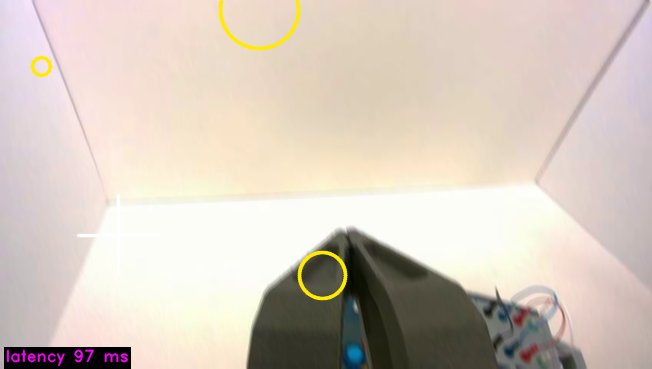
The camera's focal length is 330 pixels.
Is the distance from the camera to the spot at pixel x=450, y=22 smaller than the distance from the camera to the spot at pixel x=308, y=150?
Yes.
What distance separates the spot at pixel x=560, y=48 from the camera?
69.8 centimetres.
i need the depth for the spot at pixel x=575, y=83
76.5 centimetres.
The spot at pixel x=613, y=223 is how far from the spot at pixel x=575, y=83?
33.2 centimetres.
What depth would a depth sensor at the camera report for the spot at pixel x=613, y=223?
75.3 centimetres.
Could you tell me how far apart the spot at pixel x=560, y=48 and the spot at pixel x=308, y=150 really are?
57.8 centimetres.
